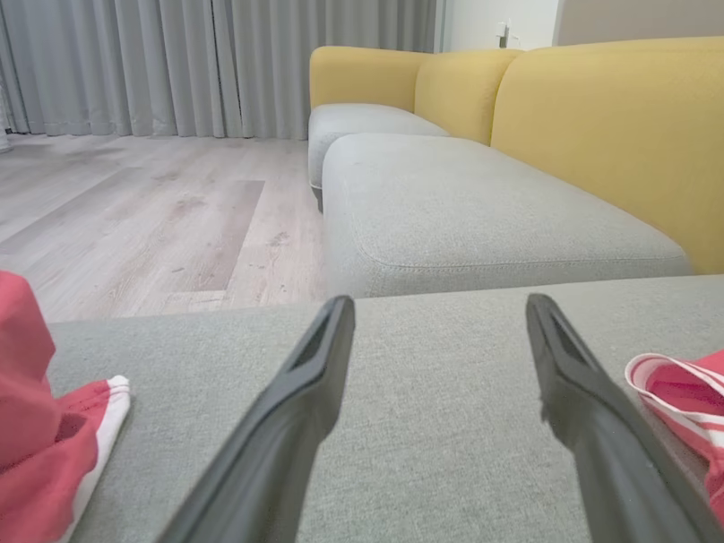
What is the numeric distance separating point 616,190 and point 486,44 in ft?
5.81

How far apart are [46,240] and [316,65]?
5.580 ft

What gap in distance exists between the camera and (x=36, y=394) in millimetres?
191

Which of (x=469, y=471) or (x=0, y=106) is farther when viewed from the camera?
(x=0, y=106)

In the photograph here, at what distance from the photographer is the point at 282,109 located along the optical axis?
3381 mm

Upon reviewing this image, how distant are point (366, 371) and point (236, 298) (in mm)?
921

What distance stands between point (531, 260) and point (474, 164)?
48.3 centimetres

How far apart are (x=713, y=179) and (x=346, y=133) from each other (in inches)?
48.06

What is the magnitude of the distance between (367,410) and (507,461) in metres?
0.08

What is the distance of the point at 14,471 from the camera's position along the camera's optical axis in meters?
0.18

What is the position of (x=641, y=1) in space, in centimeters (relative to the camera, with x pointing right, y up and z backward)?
(81.9, 80.8, -116.0)

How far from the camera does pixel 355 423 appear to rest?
0.24 meters

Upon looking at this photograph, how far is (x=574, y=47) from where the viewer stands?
112.0 centimetres

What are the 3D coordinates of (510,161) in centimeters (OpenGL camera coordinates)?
(39.9, 29.8, -113.6)

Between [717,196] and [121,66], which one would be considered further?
[121,66]

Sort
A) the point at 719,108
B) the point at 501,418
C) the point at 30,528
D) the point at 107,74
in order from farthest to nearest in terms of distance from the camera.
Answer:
the point at 107,74 > the point at 719,108 > the point at 501,418 > the point at 30,528

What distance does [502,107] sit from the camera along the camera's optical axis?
1.46m

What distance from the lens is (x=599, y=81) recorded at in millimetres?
933

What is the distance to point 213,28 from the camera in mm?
3133

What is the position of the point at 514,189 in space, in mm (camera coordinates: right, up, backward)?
(286, 155, -790)

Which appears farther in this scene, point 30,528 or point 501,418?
point 501,418

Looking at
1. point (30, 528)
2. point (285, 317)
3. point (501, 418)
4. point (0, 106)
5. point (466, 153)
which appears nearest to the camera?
point (30, 528)

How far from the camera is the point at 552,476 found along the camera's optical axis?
20.0 cm
